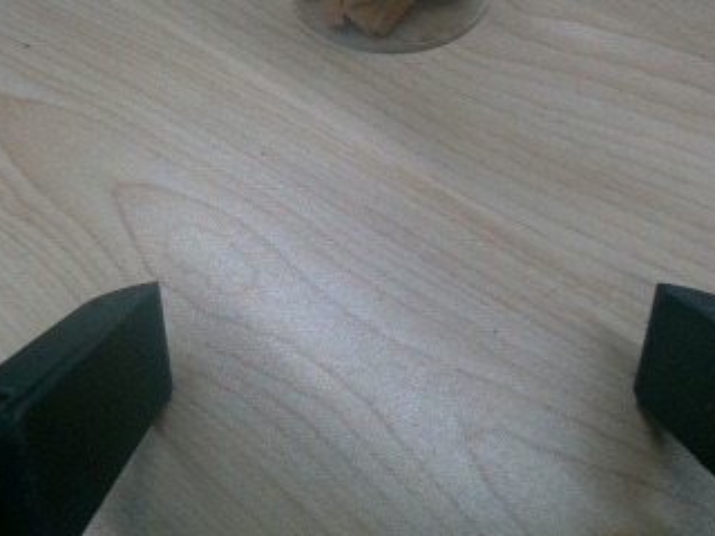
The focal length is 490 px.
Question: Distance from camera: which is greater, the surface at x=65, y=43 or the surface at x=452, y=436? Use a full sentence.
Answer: Between the surface at x=452, y=436 and the surface at x=65, y=43, the one that lies farther from the camera is the surface at x=65, y=43.

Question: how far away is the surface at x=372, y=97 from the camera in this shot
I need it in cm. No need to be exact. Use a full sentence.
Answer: The camera is separated from the surface at x=372, y=97 by 12cm.

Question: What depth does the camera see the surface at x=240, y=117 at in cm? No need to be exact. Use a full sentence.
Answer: The camera's distance to the surface at x=240, y=117 comes out to 12cm.

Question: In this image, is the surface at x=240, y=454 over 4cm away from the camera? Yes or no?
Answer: yes

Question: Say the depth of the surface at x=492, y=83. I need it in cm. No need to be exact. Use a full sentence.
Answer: The camera sees the surface at x=492, y=83 at a depth of 12cm.

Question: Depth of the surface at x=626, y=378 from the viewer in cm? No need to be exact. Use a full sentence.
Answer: Measured from the camera, the surface at x=626, y=378 is 9cm away.

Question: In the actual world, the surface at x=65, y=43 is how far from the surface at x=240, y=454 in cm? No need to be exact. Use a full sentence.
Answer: The distance from the surface at x=65, y=43 to the surface at x=240, y=454 is 12cm.

